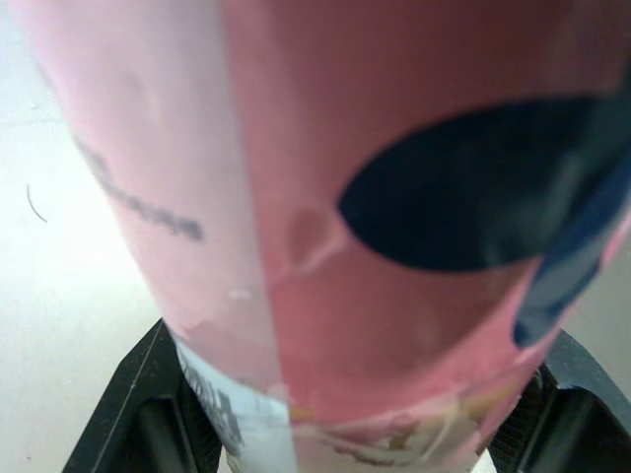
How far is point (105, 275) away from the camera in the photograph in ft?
0.388

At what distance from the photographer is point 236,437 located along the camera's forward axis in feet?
0.208

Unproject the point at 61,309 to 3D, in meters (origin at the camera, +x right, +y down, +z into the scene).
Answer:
(-0.077, 0.022, 0.115)

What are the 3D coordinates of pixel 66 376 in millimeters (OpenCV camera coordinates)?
(-72, 41, 110)

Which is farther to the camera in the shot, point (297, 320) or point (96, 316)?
point (96, 316)

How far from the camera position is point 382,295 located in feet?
0.169

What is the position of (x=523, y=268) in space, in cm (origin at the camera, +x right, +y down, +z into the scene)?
(3.4, 0.5, 6.2)

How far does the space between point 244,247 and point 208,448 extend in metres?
0.043

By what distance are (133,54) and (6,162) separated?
0.117m

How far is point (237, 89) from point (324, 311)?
3.0cm

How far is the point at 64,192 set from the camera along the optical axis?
12.6 cm

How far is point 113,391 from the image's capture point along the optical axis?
6.2 cm

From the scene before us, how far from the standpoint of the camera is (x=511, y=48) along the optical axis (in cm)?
4.6

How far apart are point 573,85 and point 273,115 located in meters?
0.038

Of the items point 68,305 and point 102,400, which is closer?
point 102,400

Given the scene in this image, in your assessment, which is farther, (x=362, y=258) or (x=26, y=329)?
(x=26, y=329)

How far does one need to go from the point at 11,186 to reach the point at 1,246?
0.021 meters

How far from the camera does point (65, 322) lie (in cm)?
11.4

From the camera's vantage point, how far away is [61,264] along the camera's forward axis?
4.69 inches

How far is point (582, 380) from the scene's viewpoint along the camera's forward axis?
6.1 centimetres

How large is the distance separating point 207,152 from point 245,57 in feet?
0.039
